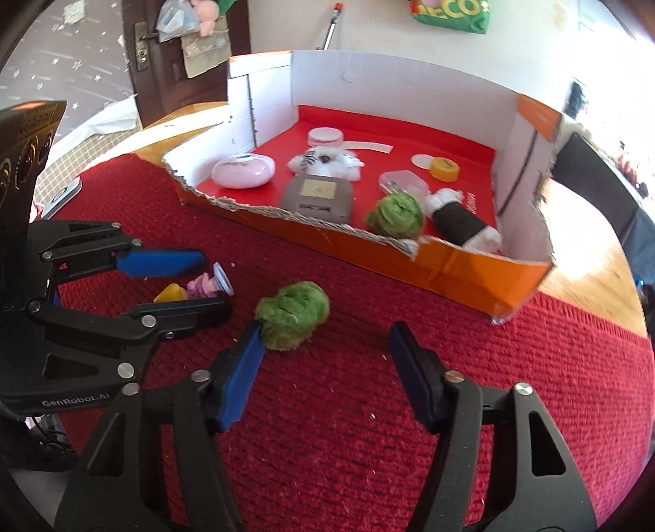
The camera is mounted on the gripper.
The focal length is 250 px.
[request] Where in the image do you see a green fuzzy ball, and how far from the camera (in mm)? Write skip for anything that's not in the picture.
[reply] (293,313), 106 mm
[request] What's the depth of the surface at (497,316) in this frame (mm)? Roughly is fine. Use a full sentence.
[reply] The estimated depth of the surface at (497,316) from the camera is 126 mm.
